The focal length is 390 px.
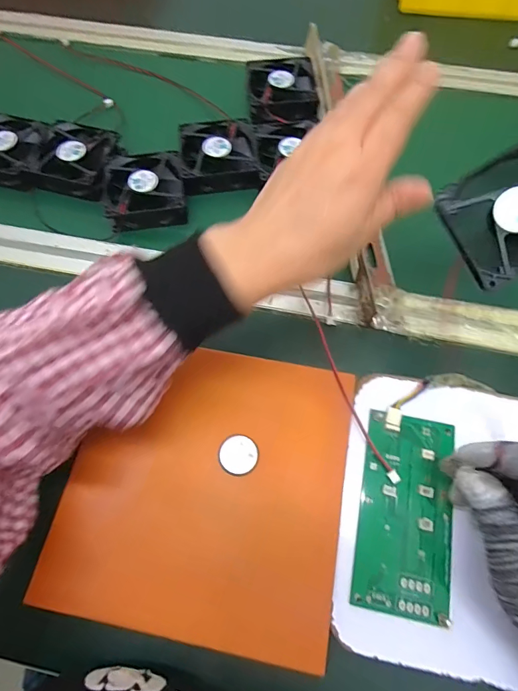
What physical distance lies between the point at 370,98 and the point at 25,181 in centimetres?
37.8

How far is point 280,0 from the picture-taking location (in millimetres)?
632

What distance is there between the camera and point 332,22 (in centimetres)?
64.5

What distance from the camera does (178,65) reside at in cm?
51.6

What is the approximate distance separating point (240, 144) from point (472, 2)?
1.274 feet

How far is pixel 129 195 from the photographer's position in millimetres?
399

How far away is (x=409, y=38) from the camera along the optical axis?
0.782 feet

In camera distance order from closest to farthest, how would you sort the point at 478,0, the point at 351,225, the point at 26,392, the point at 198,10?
the point at 26,392
the point at 351,225
the point at 478,0
the point at 198,10

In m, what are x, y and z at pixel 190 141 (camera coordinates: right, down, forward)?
(-0.073, -0.220, 0.424)

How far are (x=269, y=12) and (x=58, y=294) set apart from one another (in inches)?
26.33

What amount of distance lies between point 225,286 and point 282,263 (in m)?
0.036

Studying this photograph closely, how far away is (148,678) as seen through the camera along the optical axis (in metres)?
0.231

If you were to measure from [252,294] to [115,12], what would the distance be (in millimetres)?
712

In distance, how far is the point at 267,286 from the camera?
0.233m

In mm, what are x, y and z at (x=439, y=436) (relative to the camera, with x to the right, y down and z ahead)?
(138, 70, 302)

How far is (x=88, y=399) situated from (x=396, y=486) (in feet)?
0.717

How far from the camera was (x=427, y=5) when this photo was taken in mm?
527

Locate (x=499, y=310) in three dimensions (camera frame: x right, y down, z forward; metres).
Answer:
(0.223, -0.032, 0.365)

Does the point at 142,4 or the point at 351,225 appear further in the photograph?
the point at 142,4

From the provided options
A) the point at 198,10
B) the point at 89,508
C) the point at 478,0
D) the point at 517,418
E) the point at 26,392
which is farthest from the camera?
the point at 198,10

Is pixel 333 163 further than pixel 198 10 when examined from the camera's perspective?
No

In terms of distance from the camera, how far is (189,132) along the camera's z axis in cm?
42.4
